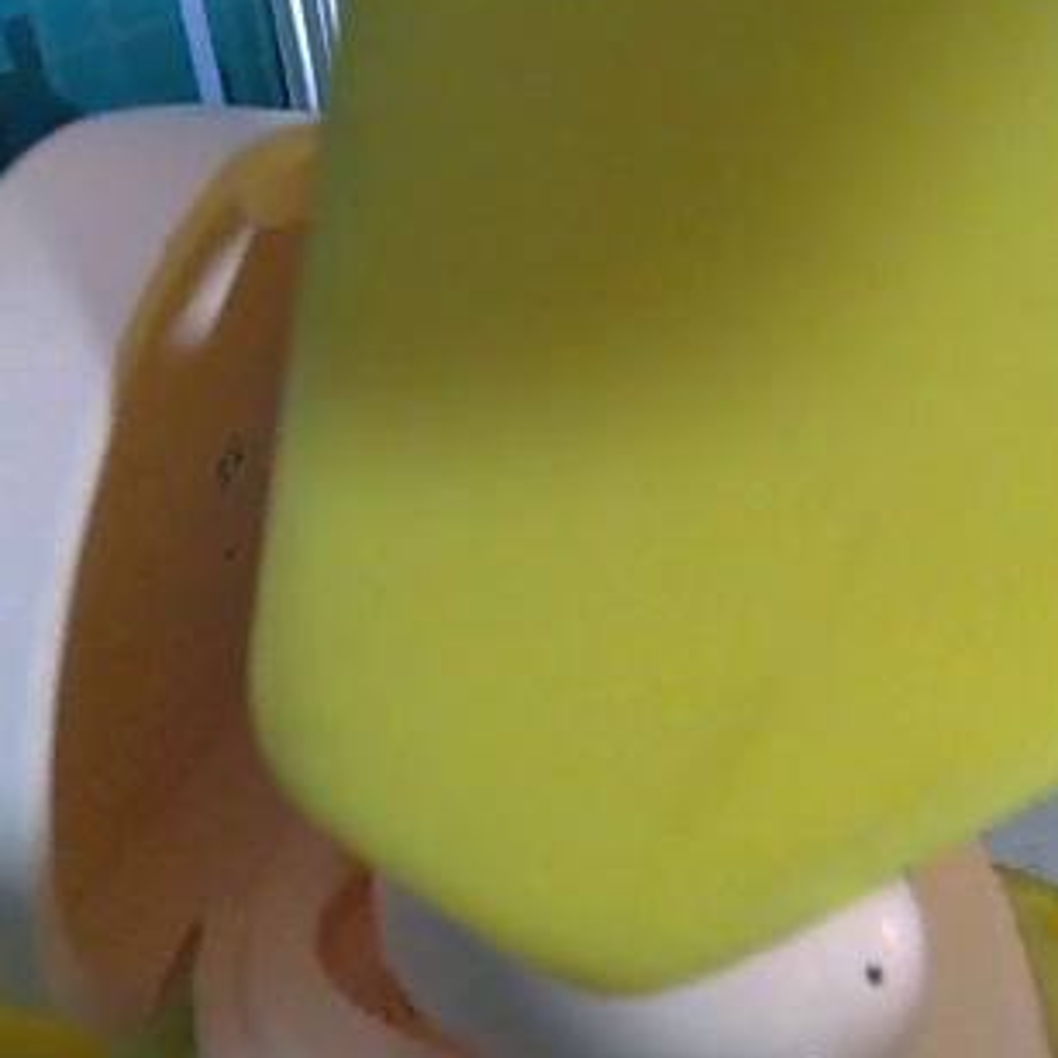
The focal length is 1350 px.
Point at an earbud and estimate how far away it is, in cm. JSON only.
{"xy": [694, 1035], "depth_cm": 4.6}
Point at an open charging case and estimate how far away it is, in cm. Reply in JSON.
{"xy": [25, 666], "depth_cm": 4.1}
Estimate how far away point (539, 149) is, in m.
0.03
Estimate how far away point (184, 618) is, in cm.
5.1
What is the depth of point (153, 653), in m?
0.05
